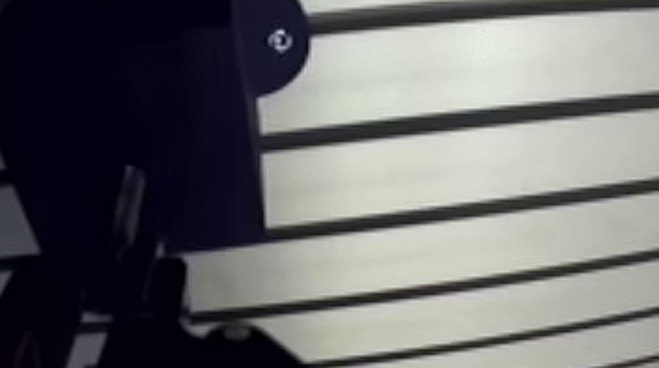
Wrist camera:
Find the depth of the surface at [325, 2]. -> 25.2 centimetres.
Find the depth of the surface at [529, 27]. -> 26.8 centimetres.
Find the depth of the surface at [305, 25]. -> 24.8 centimetres.
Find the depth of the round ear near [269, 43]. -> 24.8 centimetres.
